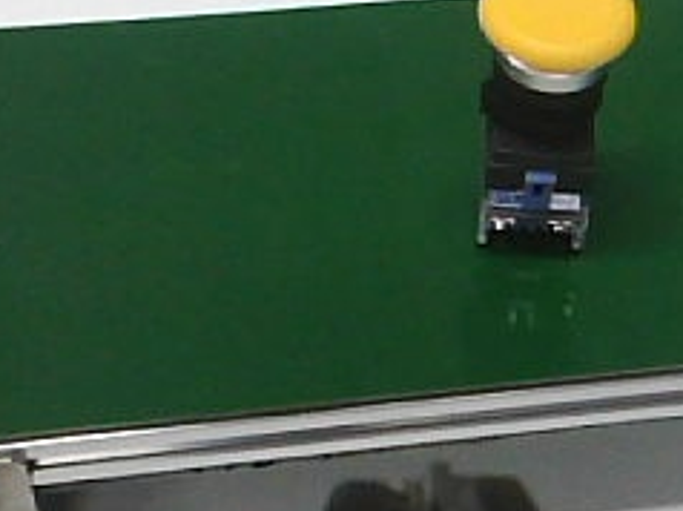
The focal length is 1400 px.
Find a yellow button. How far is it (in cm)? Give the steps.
Location: (555, 12)
Opposite edges: (480, 15), (635, 15)
Span in the image = 635 - 480 = 155 px
True span ≈ 3.6 cm
Depth = focal length * true span / span in the image = 1400 * 3.6 / 155 = 32.5 cm
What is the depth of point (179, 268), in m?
0.376
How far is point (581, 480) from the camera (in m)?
0.418
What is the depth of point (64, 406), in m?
0.347
